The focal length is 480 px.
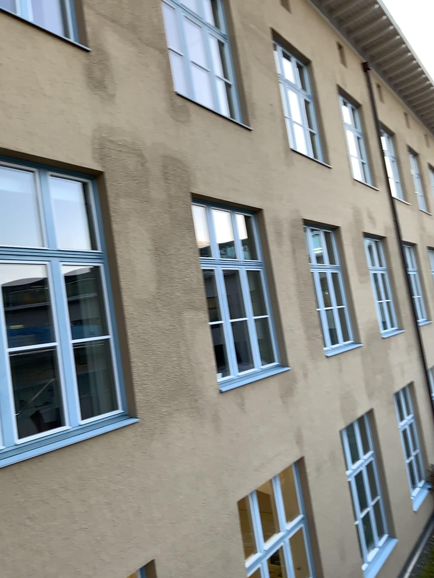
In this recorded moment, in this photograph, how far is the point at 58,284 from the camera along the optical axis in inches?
170

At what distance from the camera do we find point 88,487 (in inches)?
160

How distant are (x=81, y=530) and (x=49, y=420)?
0.93 meters

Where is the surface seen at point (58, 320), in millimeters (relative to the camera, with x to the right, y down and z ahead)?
(-1390, 335, 4254)

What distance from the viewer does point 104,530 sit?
409cm

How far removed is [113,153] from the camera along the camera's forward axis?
4914 mm

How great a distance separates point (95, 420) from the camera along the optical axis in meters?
4.38

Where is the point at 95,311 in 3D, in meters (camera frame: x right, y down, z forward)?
(-1.19, 0.28, 4.72)

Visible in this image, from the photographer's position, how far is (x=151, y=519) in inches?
178

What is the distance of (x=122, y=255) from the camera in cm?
486

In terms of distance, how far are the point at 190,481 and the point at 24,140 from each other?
3646 millimetres

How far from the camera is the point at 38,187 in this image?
14.2ft

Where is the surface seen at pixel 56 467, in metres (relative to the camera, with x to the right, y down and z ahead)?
(-1.28, 1.48, 3.86)

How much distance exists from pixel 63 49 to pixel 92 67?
0.33 metres

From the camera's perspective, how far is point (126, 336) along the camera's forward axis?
4.78m
